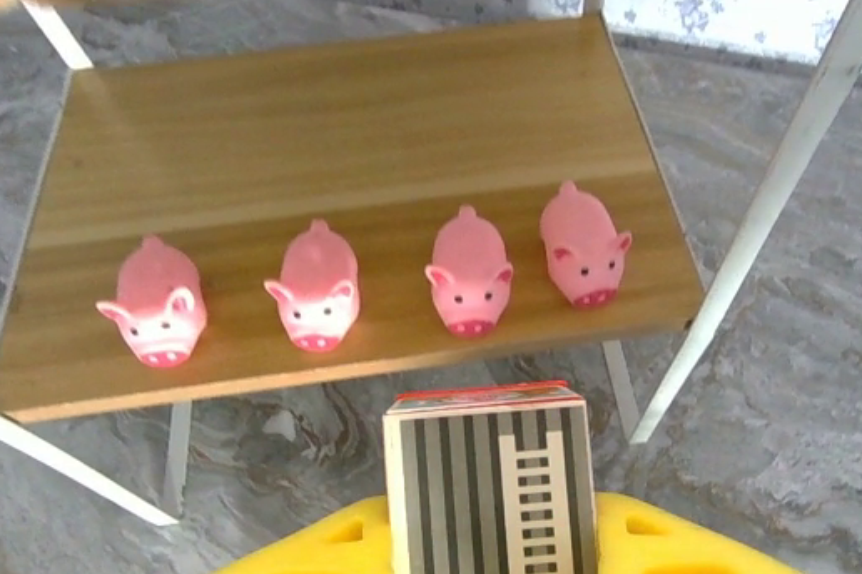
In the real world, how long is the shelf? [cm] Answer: around 29.0 centimeters
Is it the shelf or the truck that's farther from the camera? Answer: My answer is the shelf.
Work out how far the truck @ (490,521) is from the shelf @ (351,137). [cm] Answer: Around 27.1 centimeters, point to point.
